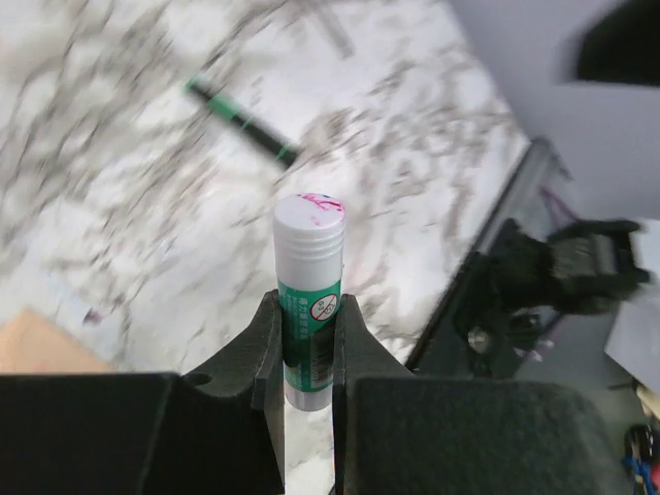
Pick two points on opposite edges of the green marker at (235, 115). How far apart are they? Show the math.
Actual span ≈ 9.8 cm
Edges: (188, 81), (294, 159)
Apparent span = √((294 - 188)² + (159 - 81)²) = 132 px
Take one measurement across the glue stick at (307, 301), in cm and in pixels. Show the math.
Actual span ≈ 1.8 cm
Edges: (279, 301), (338, 303)
Apparent span = √((338 - 279)² + (303 - 301)²) = 59 px
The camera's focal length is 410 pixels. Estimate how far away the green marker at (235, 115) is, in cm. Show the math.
Distance from the camera = focal length × actual span / apparent span = 410 × 9.8 / 132 = 30.4 cm
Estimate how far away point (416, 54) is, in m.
0.494
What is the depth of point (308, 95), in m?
0.374
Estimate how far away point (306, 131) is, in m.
0.363
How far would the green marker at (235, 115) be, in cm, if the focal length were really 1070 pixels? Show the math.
Distance from the camera = focal length × actual span / apparent span = 1070 × 9.8 / 132 = 79.4 cm
